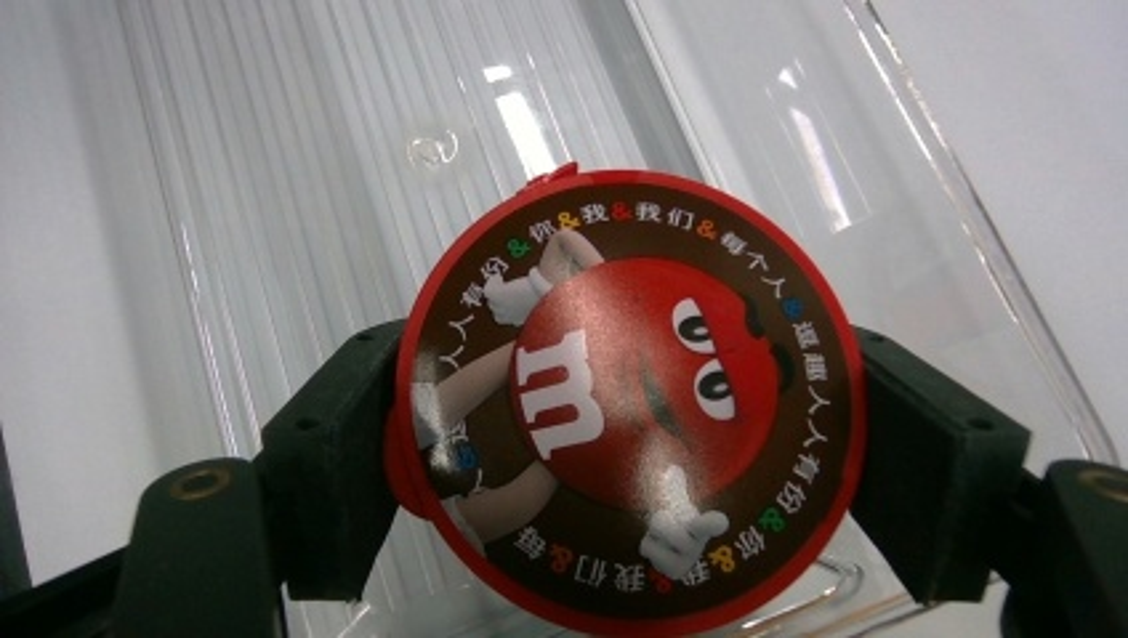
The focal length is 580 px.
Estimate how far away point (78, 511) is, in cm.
14.5
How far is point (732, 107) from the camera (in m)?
0.177
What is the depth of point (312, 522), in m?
0.066
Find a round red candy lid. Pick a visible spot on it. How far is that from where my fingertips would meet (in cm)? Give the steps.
Where the fingertips would meet: pixel (608, 352), depth ≈ 11.2 cm
Round red candy lid: pixel (626, 400), depth ≈ 7.1 cm
Ahead = object depth − fingertip depth = 7.1 − 11.2 = -4.1 cm
Right of the fingertips ≈ -0.1 cm
Down from the fingertips ≈ 0.4 cm
Distance = √(ahead² + right² + down²) = √((-4.1)² + (-0.1)² + 0.4²) = 4.1 cm
